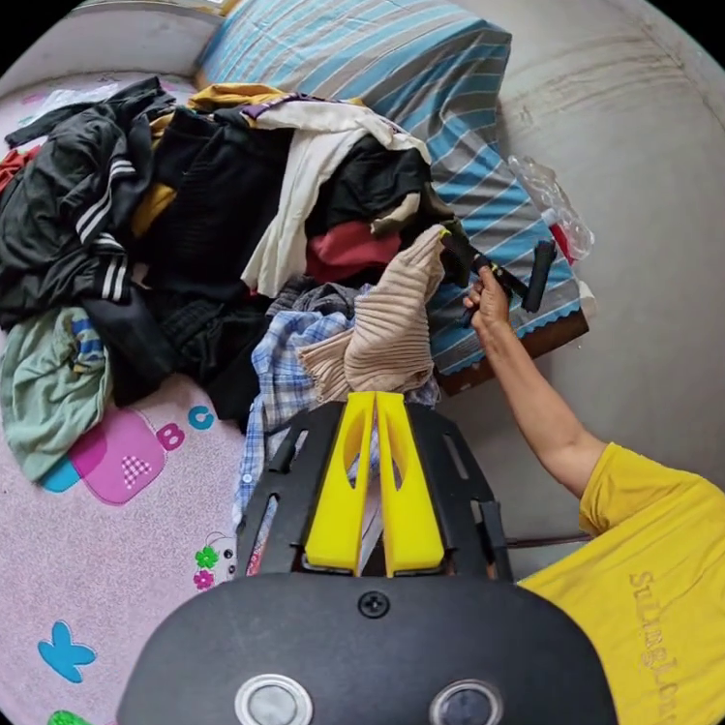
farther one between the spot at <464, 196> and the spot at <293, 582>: the spot at <464, 196>
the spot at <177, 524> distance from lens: 35.3 cm
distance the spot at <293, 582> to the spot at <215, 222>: 69.9 cm
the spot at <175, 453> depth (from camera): 41.4 cm
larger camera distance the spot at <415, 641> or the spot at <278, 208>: the spot at <278, 208>
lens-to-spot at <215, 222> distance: 53.9 cm
